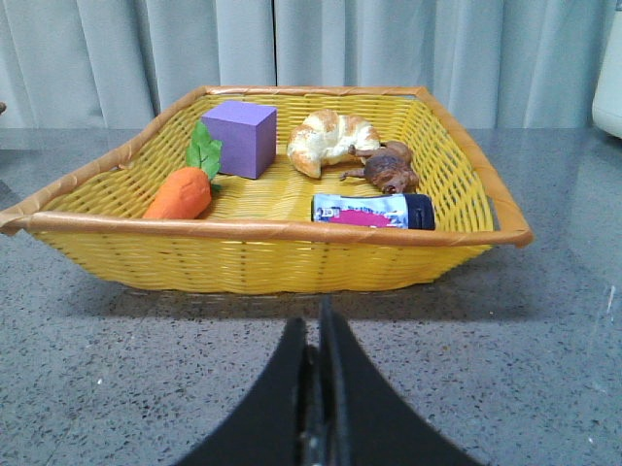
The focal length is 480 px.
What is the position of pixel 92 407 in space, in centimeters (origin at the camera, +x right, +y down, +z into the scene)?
(-10.1, 8.8, 22.8)

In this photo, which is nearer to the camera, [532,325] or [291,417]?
[291,417]

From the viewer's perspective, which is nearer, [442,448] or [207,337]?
[442,448]

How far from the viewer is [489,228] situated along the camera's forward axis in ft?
0.902

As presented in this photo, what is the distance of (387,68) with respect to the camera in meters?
0.709

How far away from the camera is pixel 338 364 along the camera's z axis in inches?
3.48

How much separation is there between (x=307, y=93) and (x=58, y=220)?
389 millimetres

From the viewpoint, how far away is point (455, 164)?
0.380m

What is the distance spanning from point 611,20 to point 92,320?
73.9cm

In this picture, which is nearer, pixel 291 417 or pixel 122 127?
pixel 291 417

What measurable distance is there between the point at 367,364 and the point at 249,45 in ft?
2.280

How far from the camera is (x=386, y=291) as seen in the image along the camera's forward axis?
312mm

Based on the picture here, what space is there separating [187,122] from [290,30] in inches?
10.52

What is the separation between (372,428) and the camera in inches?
2.72

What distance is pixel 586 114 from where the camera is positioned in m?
0.715

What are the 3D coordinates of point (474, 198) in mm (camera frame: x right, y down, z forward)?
(110, -15, 317)

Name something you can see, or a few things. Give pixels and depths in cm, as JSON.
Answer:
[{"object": "small dark packet", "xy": [374, 210], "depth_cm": 30.7}, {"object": "toy carrot", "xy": [182, 190], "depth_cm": 38.3}, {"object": "yellow basket", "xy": [263, 252], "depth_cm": 26.2}, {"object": "croissant", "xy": [330, 139], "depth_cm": 49.7}, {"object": "purple cube", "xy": [240, 136], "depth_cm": 47.6}]

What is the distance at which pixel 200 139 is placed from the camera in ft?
1.485
